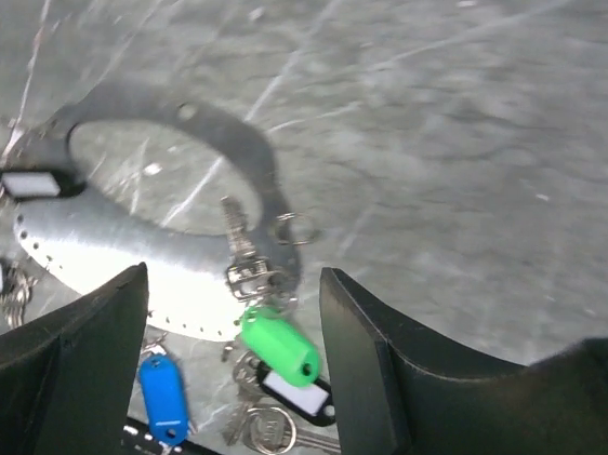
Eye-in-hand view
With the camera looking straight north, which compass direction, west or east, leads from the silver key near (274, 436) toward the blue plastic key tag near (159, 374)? west
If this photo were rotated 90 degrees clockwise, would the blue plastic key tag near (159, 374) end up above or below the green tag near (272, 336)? above
